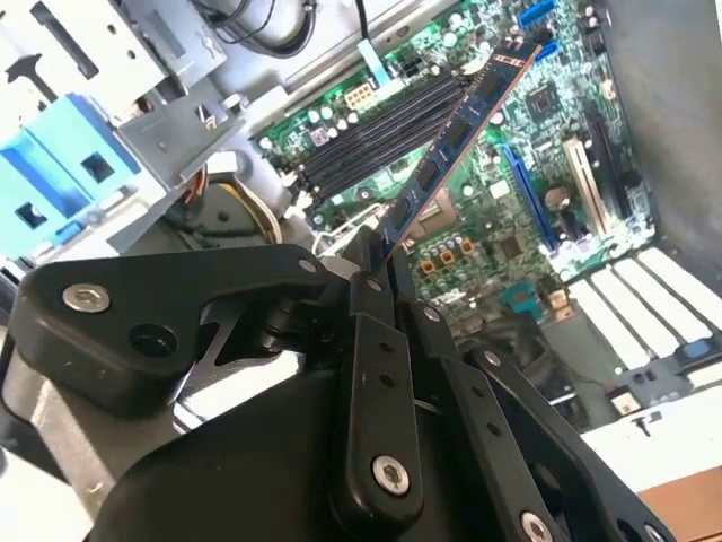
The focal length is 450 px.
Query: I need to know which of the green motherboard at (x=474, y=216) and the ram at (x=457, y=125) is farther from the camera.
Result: Farther: the green motherboard
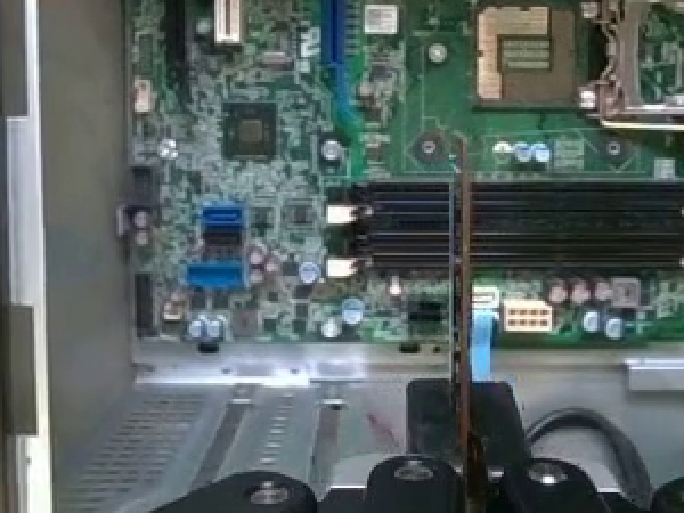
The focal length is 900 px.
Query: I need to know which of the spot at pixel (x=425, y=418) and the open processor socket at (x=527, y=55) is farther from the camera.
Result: Farther: the open processor socket at (x=527, y=55)
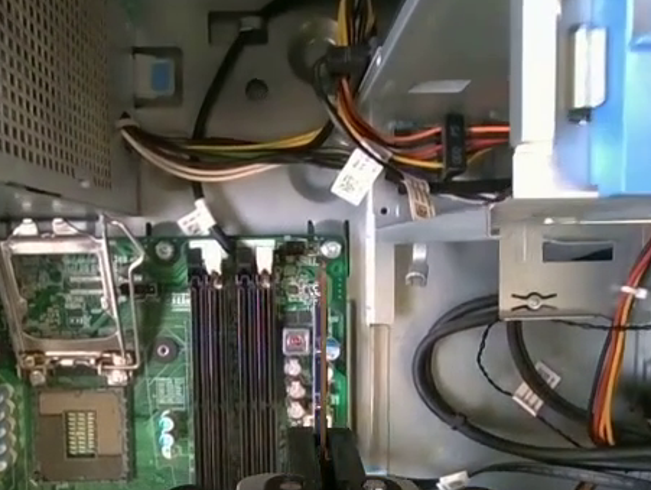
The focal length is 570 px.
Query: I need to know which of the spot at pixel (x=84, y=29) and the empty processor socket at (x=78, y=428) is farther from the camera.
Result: Farther: the empty processor socket at (x=78, y=428)
